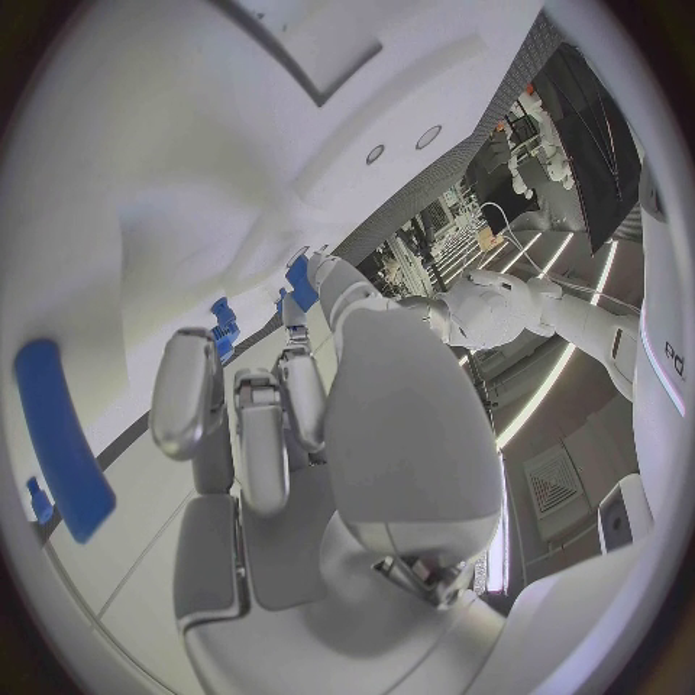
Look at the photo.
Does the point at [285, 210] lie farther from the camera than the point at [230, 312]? No.
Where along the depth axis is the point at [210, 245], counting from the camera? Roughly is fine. Roughly 74 millimetres.
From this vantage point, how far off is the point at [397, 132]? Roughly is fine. Roughly 79 millimetres.
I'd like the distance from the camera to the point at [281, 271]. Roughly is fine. Roughly 162 millimetres.
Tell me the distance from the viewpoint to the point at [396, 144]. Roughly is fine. Roughly 90 millimetres.
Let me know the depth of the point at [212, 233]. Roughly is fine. Roughly 69 millimetres.
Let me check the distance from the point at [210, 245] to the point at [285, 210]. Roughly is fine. Roughly 43 millimetres.
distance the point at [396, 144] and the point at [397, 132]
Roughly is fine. Roughly 12 millimetres.
